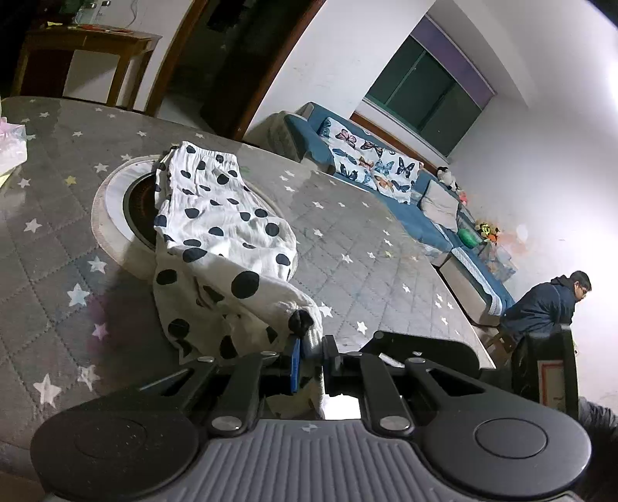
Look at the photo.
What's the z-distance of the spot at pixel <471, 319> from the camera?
2450mm
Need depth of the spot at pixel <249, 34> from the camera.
2010mm
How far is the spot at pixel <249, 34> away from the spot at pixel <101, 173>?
2728mm
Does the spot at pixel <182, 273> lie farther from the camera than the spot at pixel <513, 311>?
no
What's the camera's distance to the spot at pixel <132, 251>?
274mm
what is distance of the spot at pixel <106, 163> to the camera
340mm
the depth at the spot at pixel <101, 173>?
320mm
